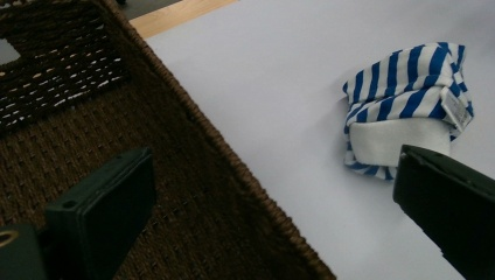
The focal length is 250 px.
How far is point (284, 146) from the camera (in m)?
0.257
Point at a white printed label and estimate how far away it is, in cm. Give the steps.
Position in the image: (458, 113)
Edges: (440, 95), (467, 124)
Apparent size = √((467 − 440)² + (124 − 95)²) = 40 px
Actual size ≈ 2.8 cm
Depth = focal length × actual size ÷ apparent size = 250 × 2.8 ÷ 40 = 17.5 cm
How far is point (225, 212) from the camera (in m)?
0.213
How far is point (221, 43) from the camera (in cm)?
35.3
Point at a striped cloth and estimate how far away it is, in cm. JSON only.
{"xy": [392, 90], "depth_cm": 22.2}
